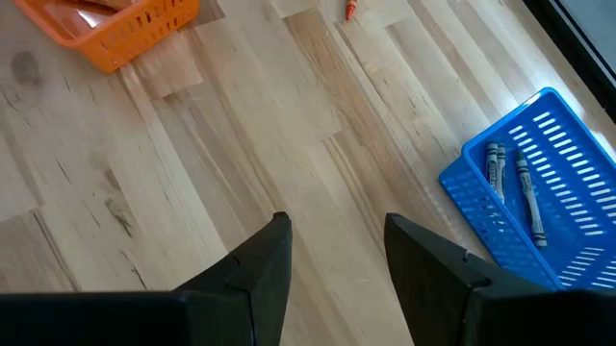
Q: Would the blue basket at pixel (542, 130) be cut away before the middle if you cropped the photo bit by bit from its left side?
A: no
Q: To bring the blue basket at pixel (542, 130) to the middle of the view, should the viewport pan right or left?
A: right
